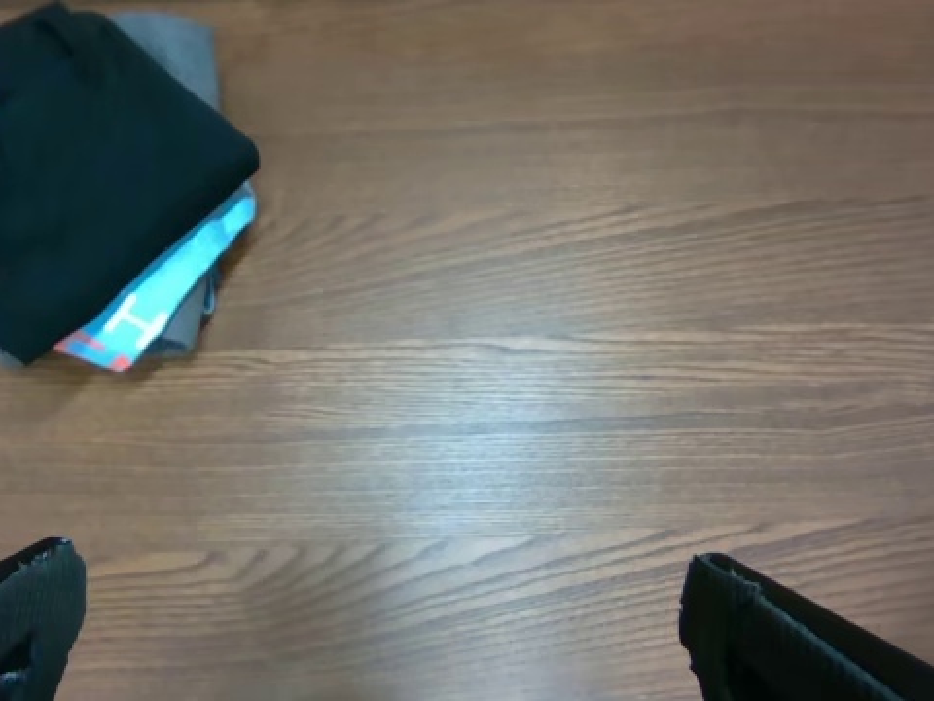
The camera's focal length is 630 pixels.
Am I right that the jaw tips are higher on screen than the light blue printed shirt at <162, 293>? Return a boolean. False
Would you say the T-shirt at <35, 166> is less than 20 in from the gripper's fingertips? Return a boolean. True
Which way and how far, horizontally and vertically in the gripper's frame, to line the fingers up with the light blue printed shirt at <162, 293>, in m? left by 0.163 and down by 0.090
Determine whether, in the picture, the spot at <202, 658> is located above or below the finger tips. Below
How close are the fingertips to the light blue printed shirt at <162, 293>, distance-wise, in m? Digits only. 0.404
